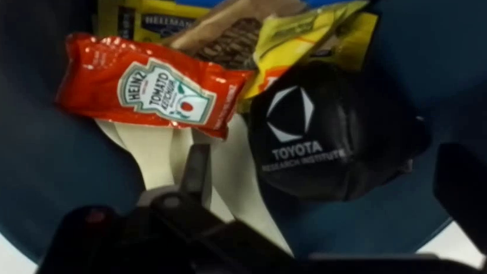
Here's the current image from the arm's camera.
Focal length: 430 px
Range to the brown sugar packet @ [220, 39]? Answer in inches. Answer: about 5.7 in
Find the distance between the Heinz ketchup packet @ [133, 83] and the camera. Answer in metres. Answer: about 0.145 m
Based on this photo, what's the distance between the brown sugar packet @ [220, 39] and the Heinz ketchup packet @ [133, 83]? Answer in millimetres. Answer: about 33 mm
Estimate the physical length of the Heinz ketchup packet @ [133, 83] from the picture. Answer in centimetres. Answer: about 5.6 cm
